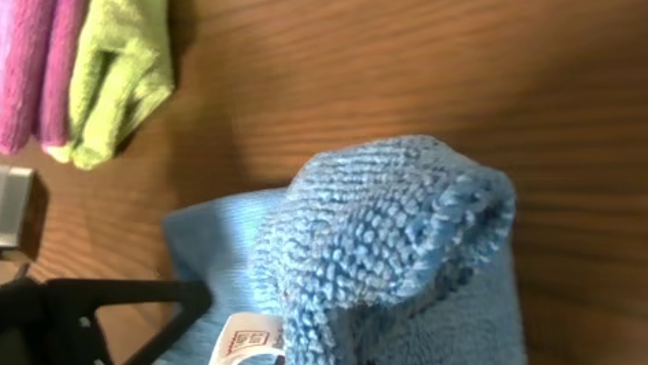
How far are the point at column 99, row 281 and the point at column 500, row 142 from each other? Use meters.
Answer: About 0.191 metres.
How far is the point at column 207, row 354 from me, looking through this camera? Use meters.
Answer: I'd estimate 0.233 metres.
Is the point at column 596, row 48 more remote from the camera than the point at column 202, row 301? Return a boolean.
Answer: False
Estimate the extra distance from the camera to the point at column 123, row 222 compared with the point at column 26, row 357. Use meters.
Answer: Around 0.165 metres, I think.
